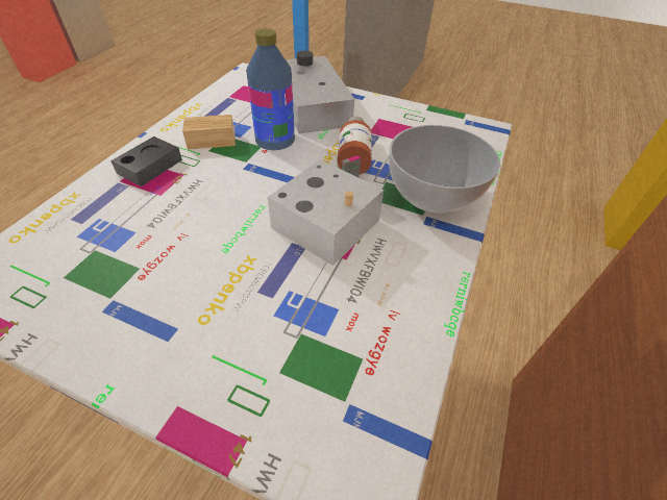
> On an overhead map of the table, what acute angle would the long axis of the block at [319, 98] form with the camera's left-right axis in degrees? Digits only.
73
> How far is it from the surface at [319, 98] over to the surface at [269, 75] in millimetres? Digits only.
128
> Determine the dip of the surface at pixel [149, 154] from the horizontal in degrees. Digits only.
6
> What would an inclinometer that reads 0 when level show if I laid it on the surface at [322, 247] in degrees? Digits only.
90
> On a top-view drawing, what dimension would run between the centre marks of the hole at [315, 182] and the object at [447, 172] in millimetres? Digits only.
178
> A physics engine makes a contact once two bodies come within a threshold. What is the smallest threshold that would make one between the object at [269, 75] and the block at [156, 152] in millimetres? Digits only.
125
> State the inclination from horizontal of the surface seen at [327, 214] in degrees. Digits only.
0
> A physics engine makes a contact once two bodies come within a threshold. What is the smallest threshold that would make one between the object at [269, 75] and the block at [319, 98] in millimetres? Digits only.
9
